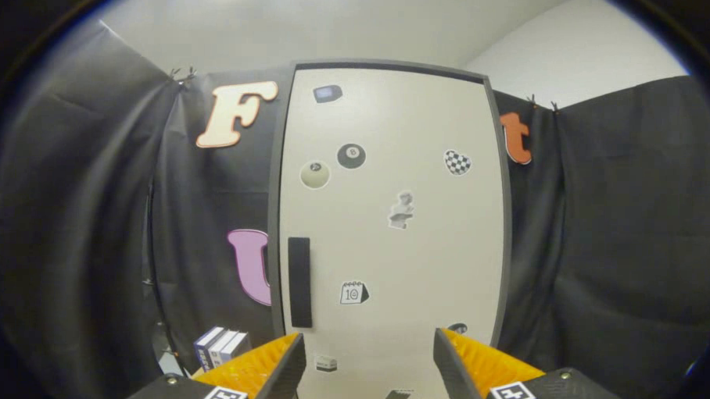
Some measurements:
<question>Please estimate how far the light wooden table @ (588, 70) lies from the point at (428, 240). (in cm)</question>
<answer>No light wooden table visible</answer>
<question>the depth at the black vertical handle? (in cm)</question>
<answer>About 32.2 centimetres</answer>
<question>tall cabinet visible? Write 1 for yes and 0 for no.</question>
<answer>1</answer>
